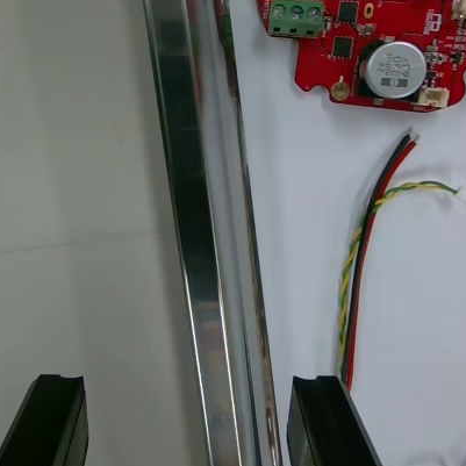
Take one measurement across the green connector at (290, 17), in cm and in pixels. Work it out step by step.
Real size ≈ 1.6 cm
Opposite edges: (270, 16), (323, 20)
Size in the image = √((323 − 270)² + (20 − 16)²) = 53 px
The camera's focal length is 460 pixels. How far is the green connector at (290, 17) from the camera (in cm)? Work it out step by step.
Distance = focal length × real size / size in the image = 460 × 1.6 / 53 = 13.9 cm
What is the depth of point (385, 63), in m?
0.128
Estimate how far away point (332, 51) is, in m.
0.145
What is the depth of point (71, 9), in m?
0.153
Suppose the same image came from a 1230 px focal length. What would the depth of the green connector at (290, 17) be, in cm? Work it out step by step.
Distance = focal length × real size / size in the image = 1230 × 1.6 / 53 = 37.1 cm
